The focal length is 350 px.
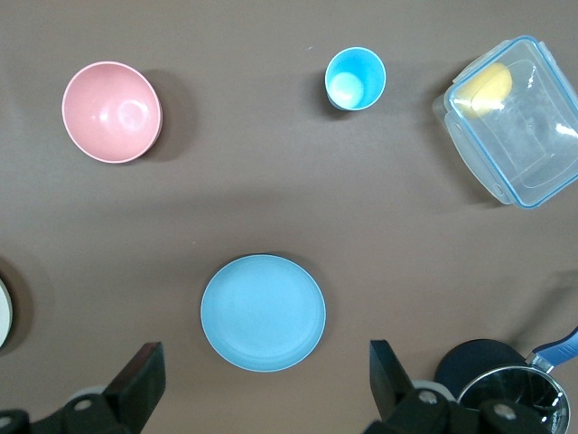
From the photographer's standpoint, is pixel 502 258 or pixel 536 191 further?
pixel 502 258

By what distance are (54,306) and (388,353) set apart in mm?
637

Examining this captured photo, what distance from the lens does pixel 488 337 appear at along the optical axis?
0.59m

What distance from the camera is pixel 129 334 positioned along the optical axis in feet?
1.95

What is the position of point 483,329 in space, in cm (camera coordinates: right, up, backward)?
(32.7, -18.9, -58.9)

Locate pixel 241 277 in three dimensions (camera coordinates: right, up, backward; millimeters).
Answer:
(-81, -96, -572)

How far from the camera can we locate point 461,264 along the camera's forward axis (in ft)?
1.87

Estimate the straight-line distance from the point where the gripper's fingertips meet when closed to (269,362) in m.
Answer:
0.47

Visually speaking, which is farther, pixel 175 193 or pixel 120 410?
pixel 175 193

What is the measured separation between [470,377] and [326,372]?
0.23 meters

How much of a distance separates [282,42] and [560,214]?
515mm

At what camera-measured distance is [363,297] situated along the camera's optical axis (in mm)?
581

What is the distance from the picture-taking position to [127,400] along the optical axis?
11.6 cm

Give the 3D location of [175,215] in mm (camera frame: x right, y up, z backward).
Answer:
(-186, 4, -560)

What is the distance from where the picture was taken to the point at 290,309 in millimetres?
582

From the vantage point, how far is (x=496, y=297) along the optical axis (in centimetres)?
57.9

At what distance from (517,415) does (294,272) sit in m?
0.48

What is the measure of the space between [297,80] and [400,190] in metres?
0.23

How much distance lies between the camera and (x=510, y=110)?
0.48 metres

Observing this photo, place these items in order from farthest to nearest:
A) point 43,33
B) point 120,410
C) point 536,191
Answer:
point 43,33 → point 536,191 → point 120,410

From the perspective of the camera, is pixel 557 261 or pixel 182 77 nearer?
pixel 182 77

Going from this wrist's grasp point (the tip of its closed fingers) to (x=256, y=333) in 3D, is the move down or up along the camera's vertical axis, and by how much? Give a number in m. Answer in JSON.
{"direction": "down", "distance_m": 0.133}

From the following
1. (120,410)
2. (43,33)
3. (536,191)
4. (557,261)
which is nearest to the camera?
(120,410)

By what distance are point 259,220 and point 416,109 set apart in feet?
0.97

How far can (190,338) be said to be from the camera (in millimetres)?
595

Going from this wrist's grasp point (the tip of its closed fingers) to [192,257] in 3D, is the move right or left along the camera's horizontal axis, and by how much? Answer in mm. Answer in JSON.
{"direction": "left", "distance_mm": 150}

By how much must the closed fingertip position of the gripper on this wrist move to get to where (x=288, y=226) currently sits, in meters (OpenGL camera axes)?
(0.006, 0.047, -0.399)
